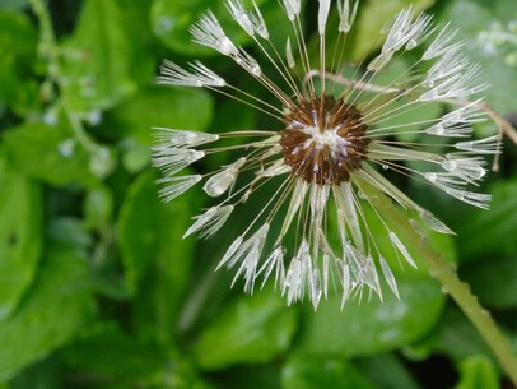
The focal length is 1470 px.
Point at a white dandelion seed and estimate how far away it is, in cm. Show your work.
Location: (326, 144)
Opposite edges: (199, 236), (461, 42)
Span in pixels = sqrt((461 - 199)^2 + (236 - 42)^2) = 326 px
Physical span: about 3.7 cm
Distance from the camera = focal length * physical span / span in pixels = 1470 * 3.7 / 326 = 16.7 cm
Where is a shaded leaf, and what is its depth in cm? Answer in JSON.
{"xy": [0, 253], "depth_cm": 26.5}
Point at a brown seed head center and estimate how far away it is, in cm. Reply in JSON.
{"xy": [324, 139], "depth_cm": 15.6}
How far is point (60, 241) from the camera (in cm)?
27.6
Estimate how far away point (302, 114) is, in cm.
15.9
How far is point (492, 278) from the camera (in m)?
0.262
